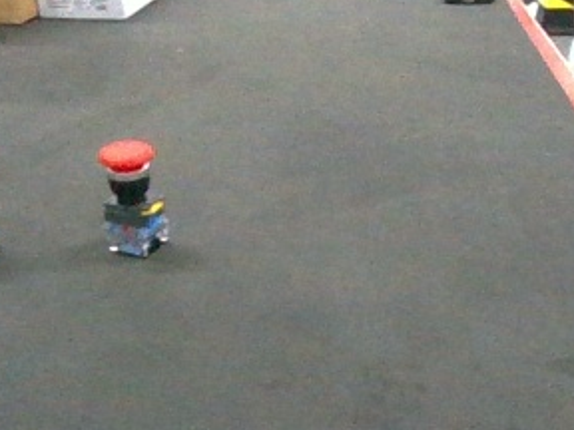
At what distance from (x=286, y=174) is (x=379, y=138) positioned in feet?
0.431

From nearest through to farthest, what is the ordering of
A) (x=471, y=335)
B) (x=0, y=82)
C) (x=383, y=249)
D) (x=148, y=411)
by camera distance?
1. (x=148, y=411)
2. (x=471, y=335)
3. (x=383, y=249)
4. (x=0, y=82)

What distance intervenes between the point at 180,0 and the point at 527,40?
590 mm

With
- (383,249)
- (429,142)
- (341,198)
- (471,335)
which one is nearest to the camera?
(471,335)

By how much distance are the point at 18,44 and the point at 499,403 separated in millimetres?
941

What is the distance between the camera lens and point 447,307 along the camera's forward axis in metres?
0.531

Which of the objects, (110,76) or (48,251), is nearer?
(48,251)

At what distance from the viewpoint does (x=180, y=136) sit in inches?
32.98

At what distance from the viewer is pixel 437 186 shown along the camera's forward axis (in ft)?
2.359

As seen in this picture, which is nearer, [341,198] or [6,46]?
[341,198]

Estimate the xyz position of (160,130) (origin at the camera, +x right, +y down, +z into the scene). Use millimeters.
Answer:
(-130, -86, 856)

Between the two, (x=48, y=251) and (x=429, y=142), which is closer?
(x=48, y=251)

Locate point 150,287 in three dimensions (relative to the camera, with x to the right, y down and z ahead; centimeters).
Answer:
(-9.4, 5.1, 56.2)

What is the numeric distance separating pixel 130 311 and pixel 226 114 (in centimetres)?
40.2

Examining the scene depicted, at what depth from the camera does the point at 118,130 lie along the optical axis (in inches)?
33.72

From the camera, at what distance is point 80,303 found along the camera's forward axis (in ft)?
1.788

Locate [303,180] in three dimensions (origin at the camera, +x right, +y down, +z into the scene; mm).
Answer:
(16, -30, 731)

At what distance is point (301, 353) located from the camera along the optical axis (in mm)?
488

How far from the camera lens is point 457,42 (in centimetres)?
114.6

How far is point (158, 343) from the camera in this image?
0.501 metres

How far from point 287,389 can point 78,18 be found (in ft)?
3.234

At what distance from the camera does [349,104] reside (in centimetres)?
92.4

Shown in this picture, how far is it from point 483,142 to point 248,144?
0.239 m
